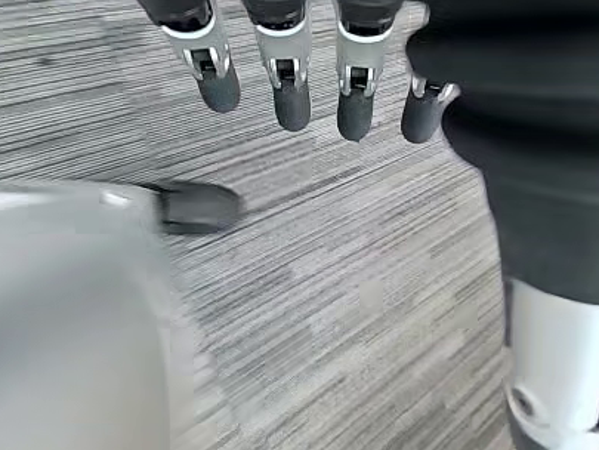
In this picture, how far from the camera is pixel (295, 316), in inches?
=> Estimated at 27.7 in.
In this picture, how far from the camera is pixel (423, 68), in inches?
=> Estimated at 2.6 in.
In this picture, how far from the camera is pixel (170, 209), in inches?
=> Estimated at 22.5 in.
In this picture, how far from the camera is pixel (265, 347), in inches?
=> Estimated at 26.8 in.
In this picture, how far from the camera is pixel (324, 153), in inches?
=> Estimated at 28.3 in.
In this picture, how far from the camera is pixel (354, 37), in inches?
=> Estimated at 5.7 in.
